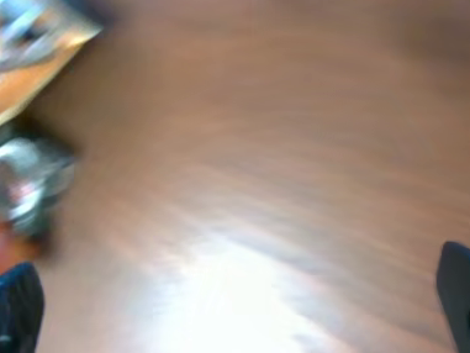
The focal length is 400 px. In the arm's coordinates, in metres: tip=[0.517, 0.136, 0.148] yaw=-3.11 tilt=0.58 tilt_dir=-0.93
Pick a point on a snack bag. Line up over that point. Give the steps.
Snack bag: pixel (14, 35)
Where the gripper would land: (321, 208)
Error right in the image ~ -0.196 m
Error up in the image ~ 0.111 m
Image right, in the arm's axes = (cos(yaw), sin(yaw)) = (cos(-3.11), sin(-3.11)) = (-1.000, -0.032)
Image up, in the arm's axes = (-sin(yaw), cos(yaw)) = (0.032, -1.000)
Move = error right * image right + error up * image up = -0.196 * (-1.000, -0.032) + 0.111 * (0.032, -1.000) = (0.200, -0.105) m
Target = tip + move = (0.517, 0.136) + (0.200, -0.105) = (0.717, 0.031) m
Distance to move = sqrt(0.200**2 + (-0.105)**2) = 0.226 m
Lined up before moving (within 0.02 m)? 0.226 >= 0.02, so no
